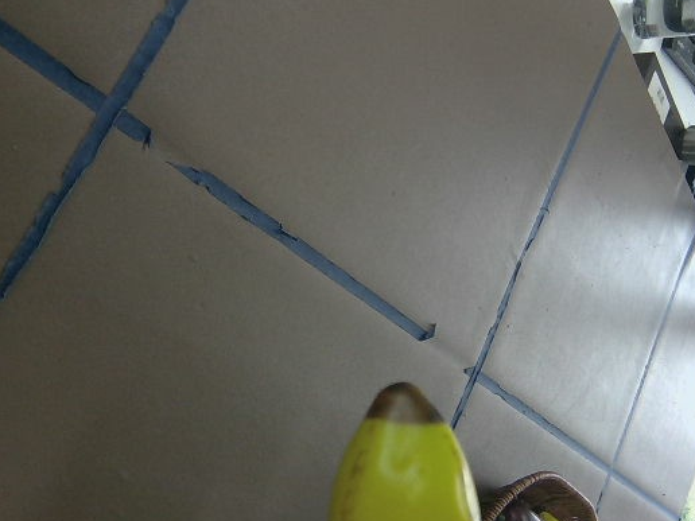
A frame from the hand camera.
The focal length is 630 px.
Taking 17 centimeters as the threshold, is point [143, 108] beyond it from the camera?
Yes.

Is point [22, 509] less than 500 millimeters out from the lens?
Yes.

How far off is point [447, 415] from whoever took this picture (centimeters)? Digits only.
54.8

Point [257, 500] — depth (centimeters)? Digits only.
41.1

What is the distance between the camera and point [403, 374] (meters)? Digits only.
0.497

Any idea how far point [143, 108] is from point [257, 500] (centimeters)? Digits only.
25.7

